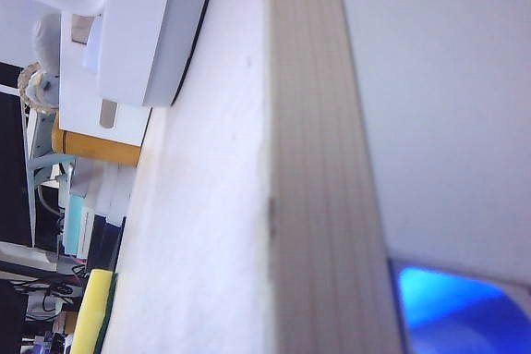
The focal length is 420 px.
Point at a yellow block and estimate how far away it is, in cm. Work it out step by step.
Position in the image: (92, 311)
Edge pixels: (77, 316), (101, 323)
Size in pixels = sqrt((101 - 77)^2 + (323 - 316)^2) = 25 px
True size ≈ 2.9 cm
Distance from the camera = focal length * true size / size in pixels = 420 * 2.9 / 25 = 48.7 cm
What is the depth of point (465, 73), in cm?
11.1
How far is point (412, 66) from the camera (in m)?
0.107
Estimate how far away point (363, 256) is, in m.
0.075
